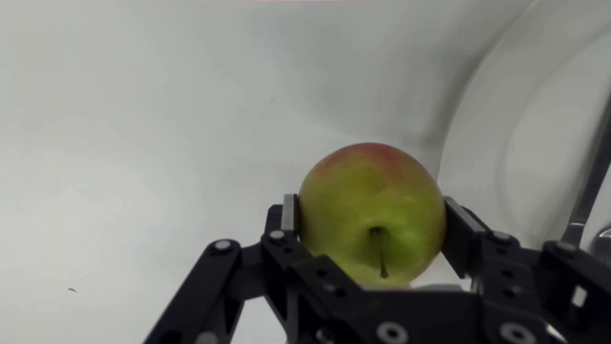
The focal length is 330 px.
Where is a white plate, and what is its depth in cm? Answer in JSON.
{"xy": [516, 148], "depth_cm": 20.5}
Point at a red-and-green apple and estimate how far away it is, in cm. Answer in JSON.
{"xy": [372, 208], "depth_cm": 13.3}
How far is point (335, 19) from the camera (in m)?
0.19
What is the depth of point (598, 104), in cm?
19.1
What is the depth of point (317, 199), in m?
0.14
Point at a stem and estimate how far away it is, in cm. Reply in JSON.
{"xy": [376, 231], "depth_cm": 13.8}
